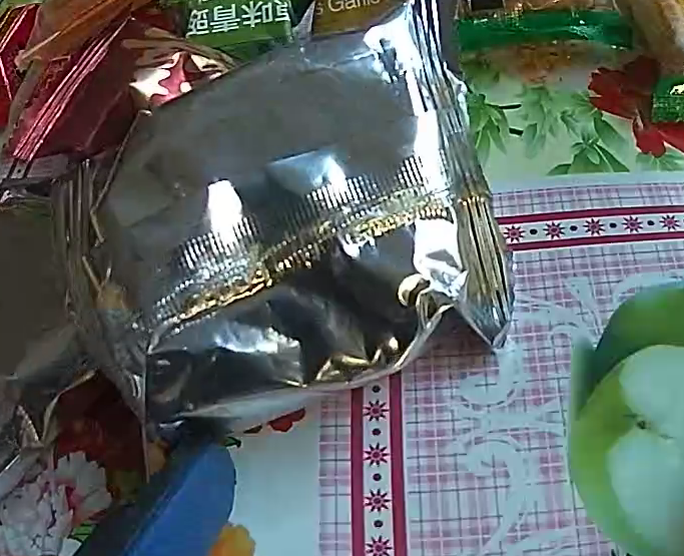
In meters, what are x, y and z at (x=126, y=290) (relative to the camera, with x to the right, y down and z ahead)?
(-0.036, 0.002, 0.097)

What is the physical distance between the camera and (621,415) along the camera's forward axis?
0.108m

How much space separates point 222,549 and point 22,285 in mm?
69

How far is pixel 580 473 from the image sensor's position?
104 mm

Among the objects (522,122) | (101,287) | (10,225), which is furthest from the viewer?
(522,122)

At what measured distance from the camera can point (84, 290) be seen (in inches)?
3.99

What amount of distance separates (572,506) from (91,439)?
10.2 cm

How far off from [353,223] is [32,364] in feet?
0.247

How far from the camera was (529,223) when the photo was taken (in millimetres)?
136

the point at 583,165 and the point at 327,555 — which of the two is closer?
the point at 327,555

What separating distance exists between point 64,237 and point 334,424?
63mm

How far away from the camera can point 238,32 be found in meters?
0.150

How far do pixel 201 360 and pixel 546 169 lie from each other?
9.4 centimetres

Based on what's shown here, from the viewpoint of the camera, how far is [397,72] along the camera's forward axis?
105mm

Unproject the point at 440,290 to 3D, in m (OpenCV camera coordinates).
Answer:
(0.016, 0.002, 0.101)

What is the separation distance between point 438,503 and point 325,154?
0.065 meters

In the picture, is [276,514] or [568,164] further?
[568,164]

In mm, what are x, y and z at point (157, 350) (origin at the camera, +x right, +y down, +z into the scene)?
(-30, 11, 97)

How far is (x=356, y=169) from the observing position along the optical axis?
0.100 m

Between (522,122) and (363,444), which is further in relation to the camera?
(522,122)

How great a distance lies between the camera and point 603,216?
132 millimetres

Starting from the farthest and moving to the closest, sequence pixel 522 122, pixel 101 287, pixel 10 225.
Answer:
pixel 522 122, pixel 10 225, pixel 101 287

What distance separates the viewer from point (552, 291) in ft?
0.412
